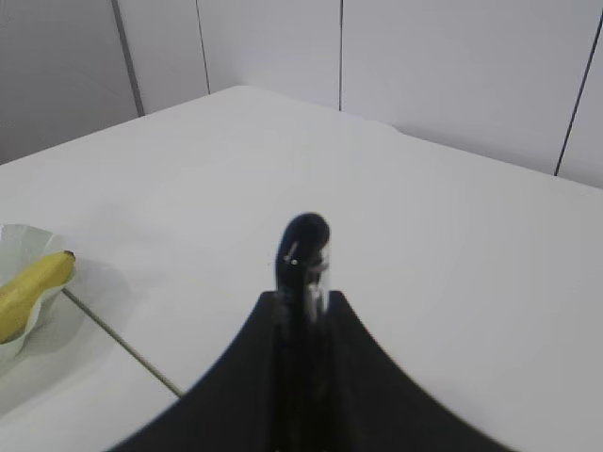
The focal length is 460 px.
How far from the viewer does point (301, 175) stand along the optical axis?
0.701 meters

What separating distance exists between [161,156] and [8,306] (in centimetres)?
41.0

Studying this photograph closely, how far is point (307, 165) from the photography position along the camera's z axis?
2.387 feet

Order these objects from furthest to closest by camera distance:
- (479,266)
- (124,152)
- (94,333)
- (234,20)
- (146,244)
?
(234,20), (124,152), (146,244), (479,266), (94,333)

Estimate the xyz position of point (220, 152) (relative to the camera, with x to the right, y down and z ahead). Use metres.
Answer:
(-0.140, -0.096, 0.783)

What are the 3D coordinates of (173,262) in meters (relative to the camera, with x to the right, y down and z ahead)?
(-0.149, 0.061, 0.531)

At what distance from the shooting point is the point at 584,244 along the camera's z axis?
52.8 cm

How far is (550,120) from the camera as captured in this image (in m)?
0.650

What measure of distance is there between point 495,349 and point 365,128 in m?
0.520

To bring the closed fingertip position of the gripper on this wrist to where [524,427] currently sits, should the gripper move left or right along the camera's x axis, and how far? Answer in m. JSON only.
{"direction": "right", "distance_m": 0.163}

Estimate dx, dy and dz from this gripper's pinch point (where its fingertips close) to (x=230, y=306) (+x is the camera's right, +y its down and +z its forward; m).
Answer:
(-0.072, 0.073, 0.344)

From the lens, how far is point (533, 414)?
351 millimetres

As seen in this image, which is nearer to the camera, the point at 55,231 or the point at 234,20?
the point at 55,231

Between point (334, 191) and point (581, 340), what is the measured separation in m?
0.347

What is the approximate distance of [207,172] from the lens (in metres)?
0.720

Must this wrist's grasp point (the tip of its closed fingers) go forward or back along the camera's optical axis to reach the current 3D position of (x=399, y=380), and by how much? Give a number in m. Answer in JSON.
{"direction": "back", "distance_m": 0.044}

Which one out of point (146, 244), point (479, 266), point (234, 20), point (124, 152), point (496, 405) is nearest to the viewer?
point (496, 405)

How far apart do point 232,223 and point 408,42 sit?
1.360 feet

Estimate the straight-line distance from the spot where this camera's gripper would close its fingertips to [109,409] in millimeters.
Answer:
322

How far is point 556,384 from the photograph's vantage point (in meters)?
0.372

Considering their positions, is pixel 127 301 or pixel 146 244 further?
pixel 146 244

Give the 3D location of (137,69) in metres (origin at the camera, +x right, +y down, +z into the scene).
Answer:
(-0.500, -0.420, 1.398)

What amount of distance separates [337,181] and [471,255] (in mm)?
231

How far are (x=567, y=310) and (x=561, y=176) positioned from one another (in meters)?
0.297

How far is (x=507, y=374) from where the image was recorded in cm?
38.3

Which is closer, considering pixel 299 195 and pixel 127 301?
pixel 127 301

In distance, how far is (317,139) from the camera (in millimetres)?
813
